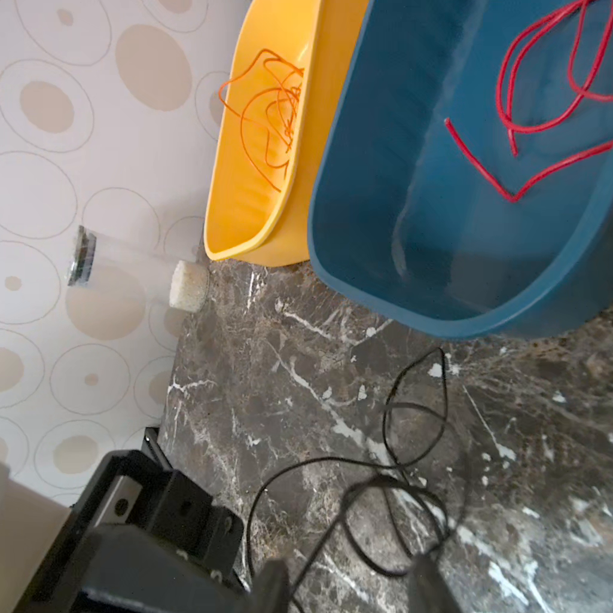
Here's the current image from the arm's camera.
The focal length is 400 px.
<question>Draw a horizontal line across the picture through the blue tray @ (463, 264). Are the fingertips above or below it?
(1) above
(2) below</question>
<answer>2</answer>
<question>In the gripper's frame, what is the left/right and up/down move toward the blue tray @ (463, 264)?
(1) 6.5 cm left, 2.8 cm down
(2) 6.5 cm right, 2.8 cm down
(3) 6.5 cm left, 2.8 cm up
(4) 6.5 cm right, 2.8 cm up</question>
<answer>4</answer>
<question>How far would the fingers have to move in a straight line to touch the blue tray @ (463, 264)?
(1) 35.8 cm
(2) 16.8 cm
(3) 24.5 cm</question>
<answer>2</answer>
